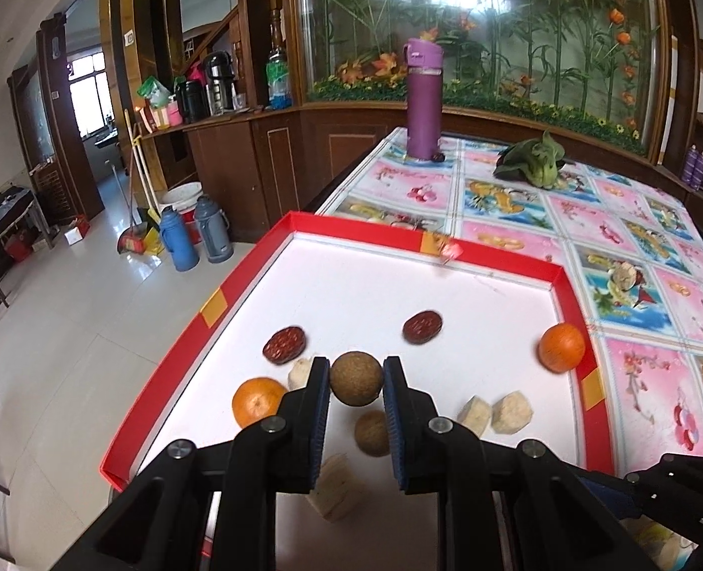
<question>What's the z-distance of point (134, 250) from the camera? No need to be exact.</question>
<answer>Roughly 1740 millimetres.</answer>
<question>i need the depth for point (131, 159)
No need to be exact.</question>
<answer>Approximately 1480 millimetres.</answer>
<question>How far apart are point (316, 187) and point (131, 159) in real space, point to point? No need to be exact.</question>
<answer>The distance is about 1272 millimetres.</answer>
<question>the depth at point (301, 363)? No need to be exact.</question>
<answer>Its depth is about 160 millimetres.</answer>
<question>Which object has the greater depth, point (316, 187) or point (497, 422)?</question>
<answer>Probably point (316, 187).</answer>
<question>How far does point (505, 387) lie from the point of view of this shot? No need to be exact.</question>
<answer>It's 173 millimetres away.</answer>
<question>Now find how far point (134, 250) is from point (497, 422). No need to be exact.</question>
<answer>Around 2268 millimetres, point to point.</answer>
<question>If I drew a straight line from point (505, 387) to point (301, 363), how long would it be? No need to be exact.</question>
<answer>129 millimetres</answer>
